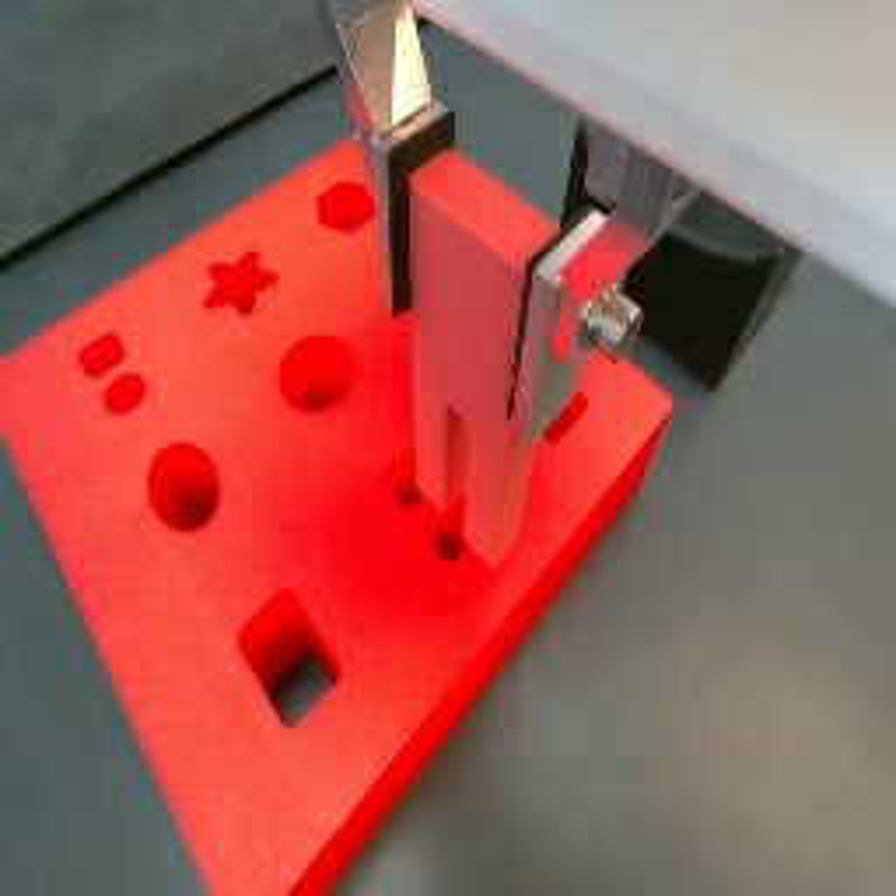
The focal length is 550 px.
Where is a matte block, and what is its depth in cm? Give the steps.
Position in the image: (253, 519)
Edges: (48, 334), (488, 680)
Span in pixels = √((488 − 48)² + (680 − 334)²) = 560 px
True span ≈ 24.0 cm
Distance from the camera = focal length × true span ÷ span in pixels = 550 × 24.0 ÷ 560 = 23.6 cm
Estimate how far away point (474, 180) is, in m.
0.129
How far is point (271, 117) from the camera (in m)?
0.437
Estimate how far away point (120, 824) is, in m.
0.214
